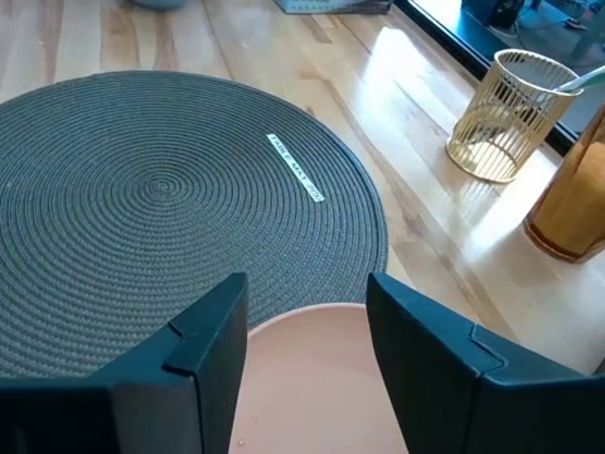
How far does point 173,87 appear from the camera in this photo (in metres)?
0.42

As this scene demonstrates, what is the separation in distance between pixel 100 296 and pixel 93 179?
0.362 ft

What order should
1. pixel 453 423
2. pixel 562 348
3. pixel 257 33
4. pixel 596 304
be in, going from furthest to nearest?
pixel 257 33 → pixel 596 304 → pixel 562 348 → pixel 453 423

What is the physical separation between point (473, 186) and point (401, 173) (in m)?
0.07

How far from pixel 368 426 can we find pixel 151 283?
0.529ft

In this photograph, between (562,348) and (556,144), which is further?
(556,144)

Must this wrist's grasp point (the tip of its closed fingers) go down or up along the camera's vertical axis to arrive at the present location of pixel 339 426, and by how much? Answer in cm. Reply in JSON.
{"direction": "down", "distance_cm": 9.4}

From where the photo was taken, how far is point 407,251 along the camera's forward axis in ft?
1.09

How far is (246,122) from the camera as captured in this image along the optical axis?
0.40 meters

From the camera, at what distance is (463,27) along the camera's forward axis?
0.68 m

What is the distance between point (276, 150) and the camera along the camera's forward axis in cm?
38.4

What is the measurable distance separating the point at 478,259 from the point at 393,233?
7.1cm

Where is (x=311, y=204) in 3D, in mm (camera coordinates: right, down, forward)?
(7, -18, 345)

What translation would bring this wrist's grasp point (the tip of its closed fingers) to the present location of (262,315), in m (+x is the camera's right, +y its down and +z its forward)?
(-0.031, 0.040, 0.158)

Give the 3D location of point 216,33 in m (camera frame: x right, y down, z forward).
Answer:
(-0.112, -0.251, 0.523)

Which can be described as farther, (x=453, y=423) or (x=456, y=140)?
(x=456, y=140)

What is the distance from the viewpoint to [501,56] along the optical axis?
14.86 inches

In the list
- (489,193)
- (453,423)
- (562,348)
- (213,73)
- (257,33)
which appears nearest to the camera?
(453,423)

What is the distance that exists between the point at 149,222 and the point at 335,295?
0.15 m

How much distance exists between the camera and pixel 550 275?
0.34 m

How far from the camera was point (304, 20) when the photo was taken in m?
0.60

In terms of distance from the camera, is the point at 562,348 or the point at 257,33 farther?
the point at 257,33

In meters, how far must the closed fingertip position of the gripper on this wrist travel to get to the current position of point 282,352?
0.14

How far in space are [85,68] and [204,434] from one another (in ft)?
1.51

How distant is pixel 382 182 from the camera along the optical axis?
382 millimetres

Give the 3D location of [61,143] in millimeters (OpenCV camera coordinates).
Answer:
(-206, -72, 337)

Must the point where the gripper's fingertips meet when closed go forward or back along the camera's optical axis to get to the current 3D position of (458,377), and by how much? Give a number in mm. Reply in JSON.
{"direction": "back", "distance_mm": 41}
